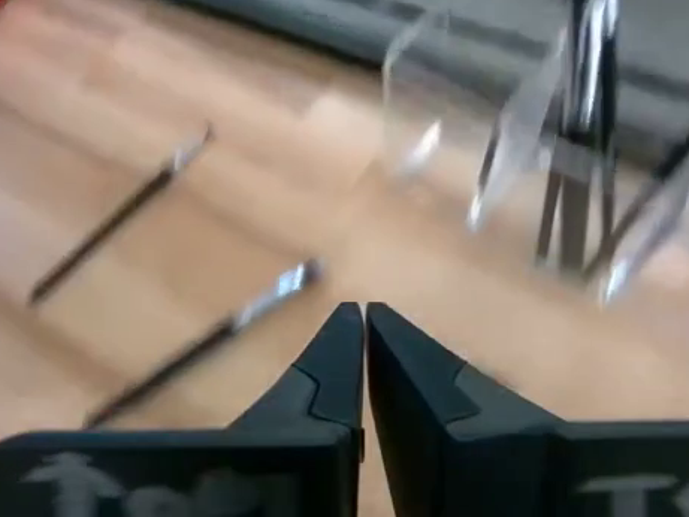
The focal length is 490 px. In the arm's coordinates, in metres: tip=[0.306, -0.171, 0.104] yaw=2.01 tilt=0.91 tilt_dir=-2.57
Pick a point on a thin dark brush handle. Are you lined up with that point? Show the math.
Thin dark brush handle: at (73, 260)
Going straight down, the gripper lands at: (392, 427)
Offset right in the picture: about -0.169 m
Offset up in the picture: about 0.089 m
Picture right, in the arm's axes = (cos(yaw), sin(yaw)) = (cos(2.01), sin(2.01)) = (-0.425, 0.905)
Picture up, in the arm's axes = (-sin(yaw), cos(yaw)) = (-0.905, -0.425)
Move = offset right * picture right + offset up * picture up = -0.169 * (-0.425, 0.905) + 0.089 * (-0.905, -0.425) = (-0.009, -0.191) m
Goal = tip + move = (0.306, -0.171) + (-0.009, -0.191) = (0.297, -0.362) m
Distance to move = sqrt((-0.009)^2 + (-0.191)^2) = 0.191 m
Lined up (within 0.02 m)? 0.191 >= 0.02, so no
